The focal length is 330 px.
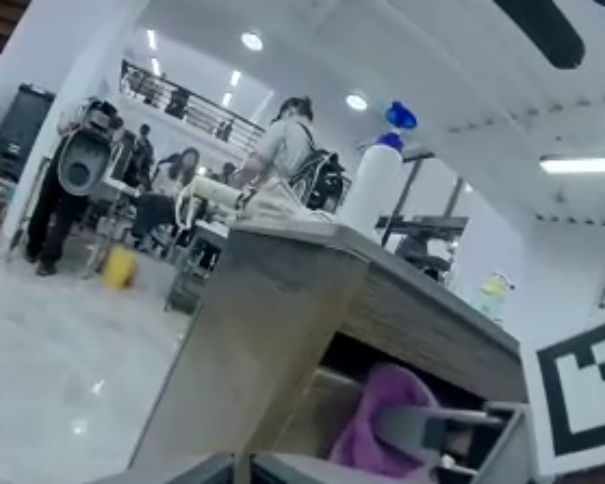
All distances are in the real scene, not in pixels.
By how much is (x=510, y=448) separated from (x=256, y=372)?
18.6cm

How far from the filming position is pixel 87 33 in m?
2.346

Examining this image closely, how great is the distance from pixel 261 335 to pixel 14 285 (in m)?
1.837

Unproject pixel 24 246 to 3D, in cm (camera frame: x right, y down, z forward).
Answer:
(-203.2, -3.8, 191.1)

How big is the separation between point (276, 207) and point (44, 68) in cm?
322.9

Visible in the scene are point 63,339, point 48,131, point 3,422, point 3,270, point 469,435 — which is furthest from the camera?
point 48,131

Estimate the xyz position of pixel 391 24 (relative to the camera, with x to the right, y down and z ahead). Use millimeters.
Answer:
(756, -1733, 2499)

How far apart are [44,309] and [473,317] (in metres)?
1.782

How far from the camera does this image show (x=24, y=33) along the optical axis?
2147 mm

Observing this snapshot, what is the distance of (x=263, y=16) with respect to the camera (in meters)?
2.765

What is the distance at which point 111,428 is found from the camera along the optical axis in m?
0.813

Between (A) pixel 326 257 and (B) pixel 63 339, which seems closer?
(A) pixel 326 257

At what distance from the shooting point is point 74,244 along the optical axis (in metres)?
2.410

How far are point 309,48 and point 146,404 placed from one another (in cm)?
317.5

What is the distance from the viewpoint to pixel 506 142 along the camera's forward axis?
3118 millimetres

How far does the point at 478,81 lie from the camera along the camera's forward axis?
265.7cm

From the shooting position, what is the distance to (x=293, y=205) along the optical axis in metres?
0.482

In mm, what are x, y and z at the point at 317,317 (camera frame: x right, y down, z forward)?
(11, 50, 218)

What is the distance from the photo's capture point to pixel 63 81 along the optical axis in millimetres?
2342

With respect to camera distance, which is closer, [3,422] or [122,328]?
[3,422]

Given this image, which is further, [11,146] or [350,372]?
[11,146]

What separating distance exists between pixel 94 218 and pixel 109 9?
1854mm

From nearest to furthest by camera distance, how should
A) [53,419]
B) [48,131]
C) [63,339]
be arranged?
[53,419] → [63,339] → [48,131]
